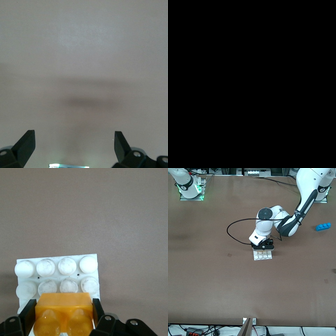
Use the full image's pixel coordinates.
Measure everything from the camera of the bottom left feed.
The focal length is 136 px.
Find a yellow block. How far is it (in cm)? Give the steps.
Position in the image: (63, 313)
Endpoints: (35, 314), (93, 314)
Size in pixels = 93 - 35 = 58 px
Real size: about 5.9 cm
Depth = focal length * real size / size in pixels = 136 * 5.9 / 58 = 13.8 cm
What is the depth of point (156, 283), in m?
0.223
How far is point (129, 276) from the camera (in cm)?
22.2
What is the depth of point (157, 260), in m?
0.224
